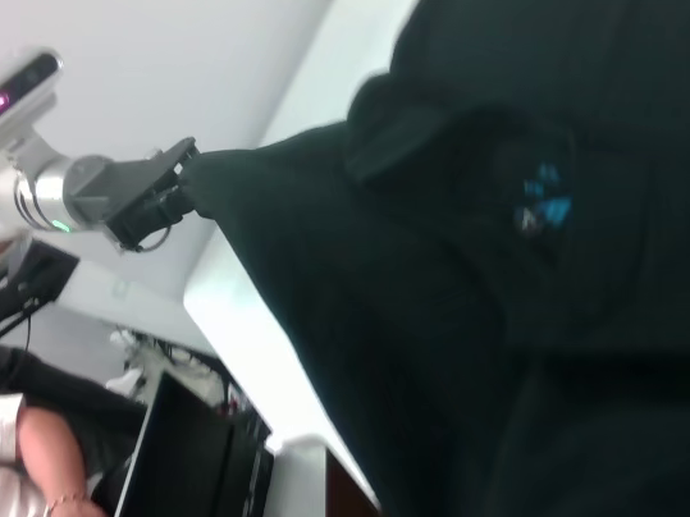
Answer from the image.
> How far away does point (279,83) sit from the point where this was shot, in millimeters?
The camera is 928 mm from point (279,83).
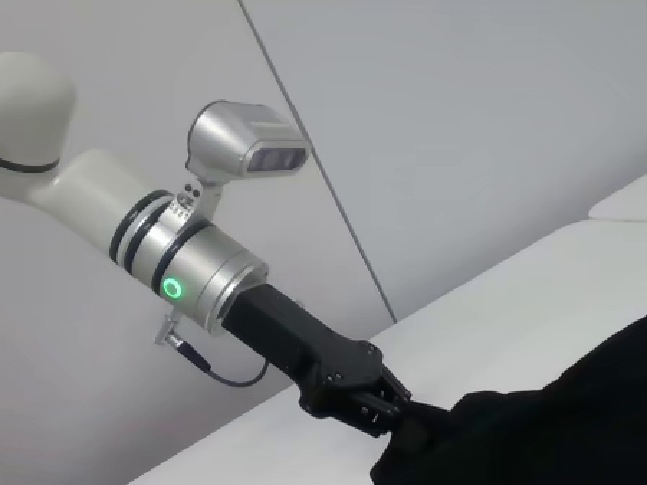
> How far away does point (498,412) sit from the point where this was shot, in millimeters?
The camera is 535 mm from point (498,412).
